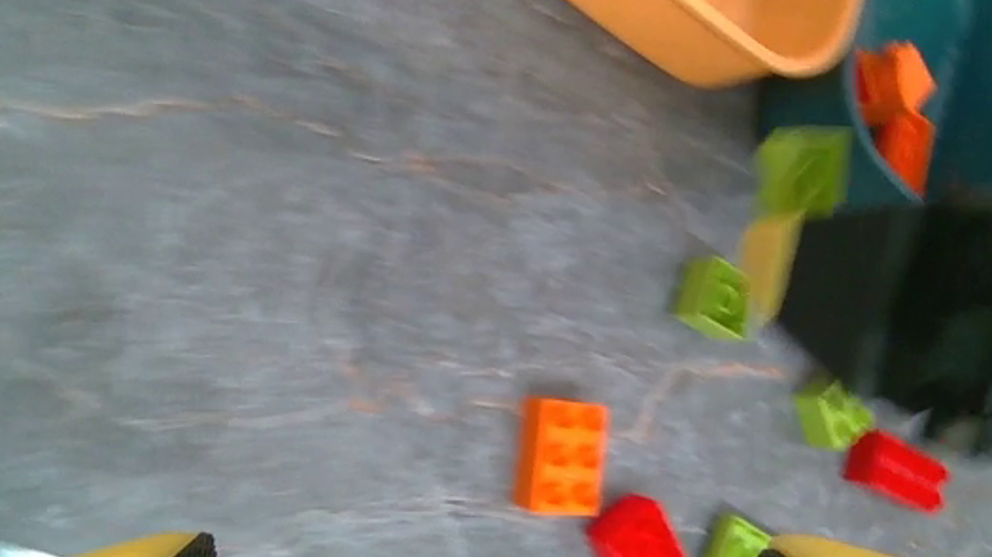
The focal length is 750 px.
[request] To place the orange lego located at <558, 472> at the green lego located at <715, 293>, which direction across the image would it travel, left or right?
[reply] right
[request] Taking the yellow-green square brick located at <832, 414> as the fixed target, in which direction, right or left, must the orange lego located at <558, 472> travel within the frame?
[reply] right
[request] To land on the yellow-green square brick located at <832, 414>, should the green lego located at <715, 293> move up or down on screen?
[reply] down
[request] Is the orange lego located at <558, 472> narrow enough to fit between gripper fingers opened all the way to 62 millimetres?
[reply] yes
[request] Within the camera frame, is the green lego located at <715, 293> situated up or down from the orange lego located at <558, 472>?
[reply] up
